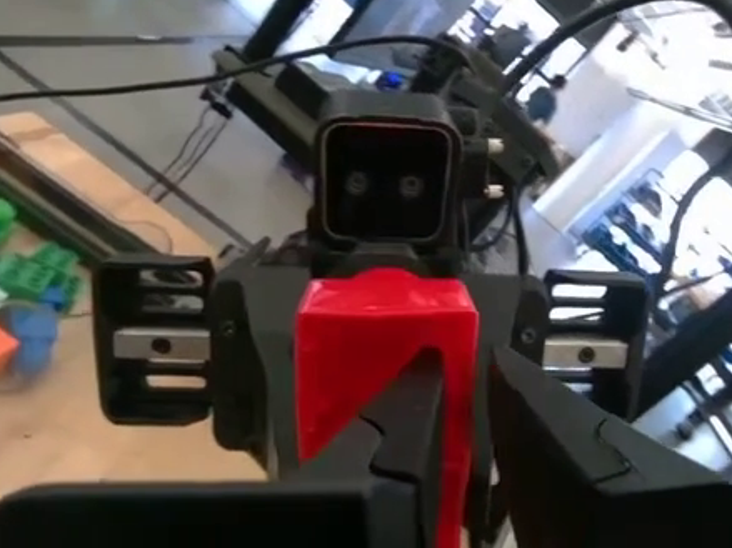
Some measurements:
The surface at x=561, y=215 lies at a distance from the surface at x=512, y=44 of about 192.5 cm.
Of the surface at x=389, y=517 and the surface at x=120, y=377, the shallower in depth is the surface at x=389, y=517.
From where the picture was taken, the surface at x=512, y=44 is about 325.9 cm away.
The range from the camera to the surface at x=107, y=232 is 61.8 cm.
Subtracting the depth of the surface at x=152, y=244 from that of the surface at x=561, y=215 gives 406.9 cm.
The surface at x=469, y=318 lies at roughly 9.8 cm from the camera.
The segment joining the surface at x=120, y=377 and the surface at x=389, y=517 has a length of 16.8 cm.
